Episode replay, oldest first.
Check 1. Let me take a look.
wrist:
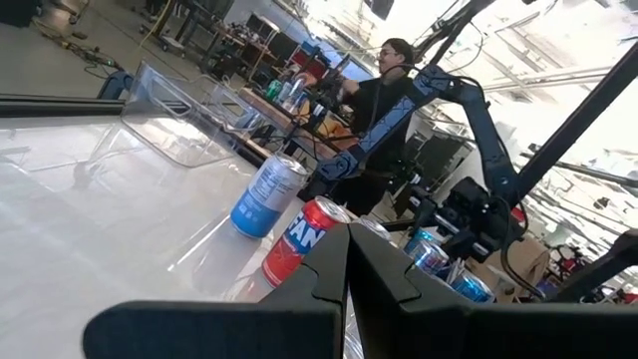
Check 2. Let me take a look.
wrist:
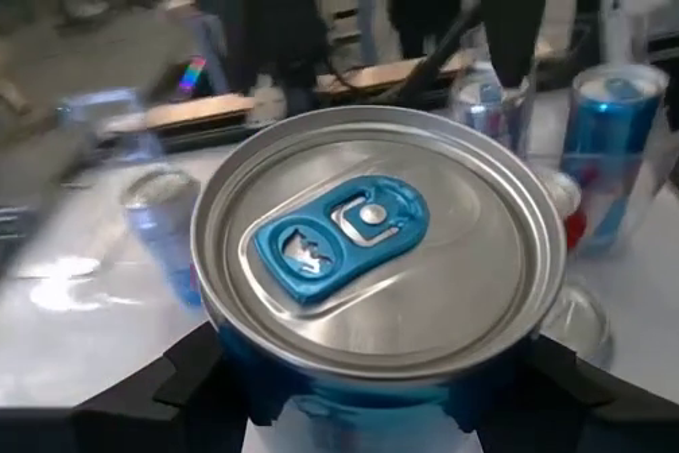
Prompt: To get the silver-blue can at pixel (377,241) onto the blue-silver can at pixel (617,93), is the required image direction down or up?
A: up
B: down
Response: A

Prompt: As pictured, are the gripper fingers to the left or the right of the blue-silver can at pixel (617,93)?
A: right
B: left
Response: B

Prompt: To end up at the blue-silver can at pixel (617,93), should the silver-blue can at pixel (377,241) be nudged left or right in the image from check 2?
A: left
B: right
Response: B

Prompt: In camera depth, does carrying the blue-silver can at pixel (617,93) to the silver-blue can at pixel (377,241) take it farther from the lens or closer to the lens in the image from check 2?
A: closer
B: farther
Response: A

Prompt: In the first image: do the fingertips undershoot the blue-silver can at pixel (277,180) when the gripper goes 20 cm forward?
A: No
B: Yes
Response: B

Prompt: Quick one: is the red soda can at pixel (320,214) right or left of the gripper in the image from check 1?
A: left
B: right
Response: A

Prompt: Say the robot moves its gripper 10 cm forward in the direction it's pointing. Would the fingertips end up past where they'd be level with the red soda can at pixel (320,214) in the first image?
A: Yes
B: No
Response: B

